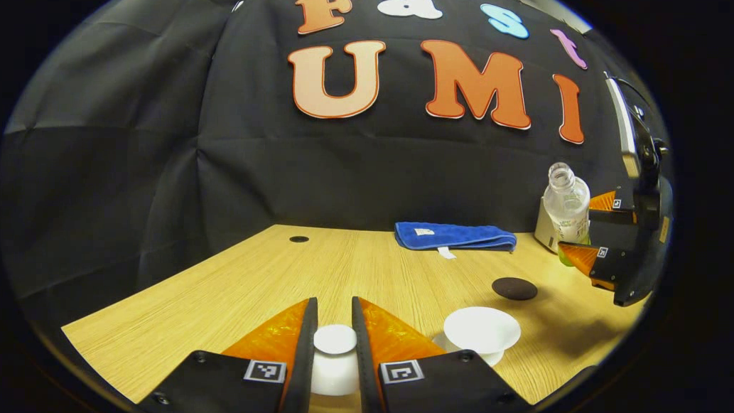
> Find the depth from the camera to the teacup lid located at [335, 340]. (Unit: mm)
About 95 millimetres.
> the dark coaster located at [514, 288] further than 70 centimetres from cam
no
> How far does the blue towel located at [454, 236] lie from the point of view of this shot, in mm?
The camera is 628 millimetres from the blue towel located at [454, 236].
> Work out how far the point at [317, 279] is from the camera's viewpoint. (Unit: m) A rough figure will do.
0.40 metres, roughly.
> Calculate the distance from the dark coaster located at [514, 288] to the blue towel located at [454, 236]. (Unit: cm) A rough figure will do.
30 centimetres
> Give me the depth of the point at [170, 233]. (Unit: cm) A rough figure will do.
Roughly 46 centimetres.
